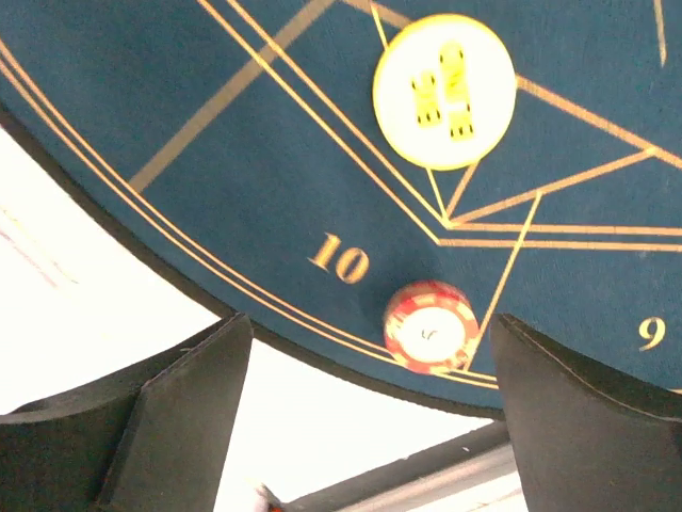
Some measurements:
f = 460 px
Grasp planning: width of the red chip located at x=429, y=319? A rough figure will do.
4 cm
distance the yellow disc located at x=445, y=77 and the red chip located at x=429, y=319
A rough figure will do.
10 cm
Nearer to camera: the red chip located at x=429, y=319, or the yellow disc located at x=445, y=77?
The yellow disc
